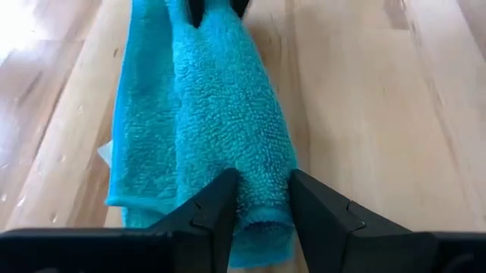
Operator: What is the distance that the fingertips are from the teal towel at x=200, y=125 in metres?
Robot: Approximately 0.04 m.
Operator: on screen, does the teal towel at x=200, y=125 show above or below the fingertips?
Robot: Above.
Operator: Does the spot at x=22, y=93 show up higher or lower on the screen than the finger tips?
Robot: Higher.
